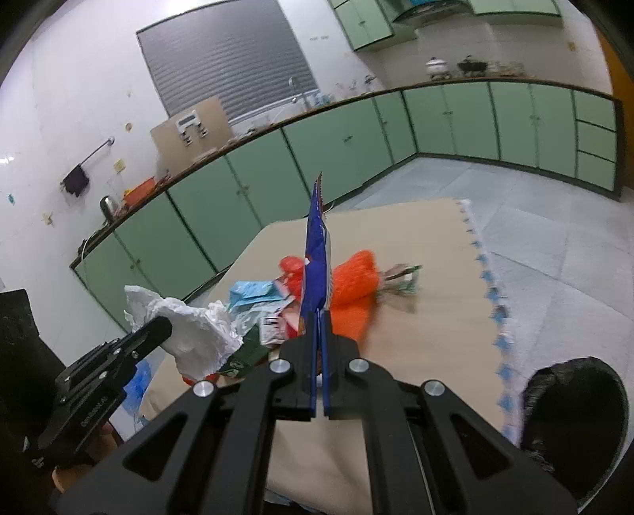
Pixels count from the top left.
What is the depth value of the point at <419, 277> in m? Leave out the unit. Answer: 0.342
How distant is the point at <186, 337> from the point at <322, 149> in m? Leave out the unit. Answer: 1.755
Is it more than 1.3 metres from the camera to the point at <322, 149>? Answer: Yes
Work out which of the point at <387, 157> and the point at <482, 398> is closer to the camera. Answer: point at <482, 398>
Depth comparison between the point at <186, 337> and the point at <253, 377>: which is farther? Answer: point at <186, 337>
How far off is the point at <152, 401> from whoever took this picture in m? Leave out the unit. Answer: 0.309
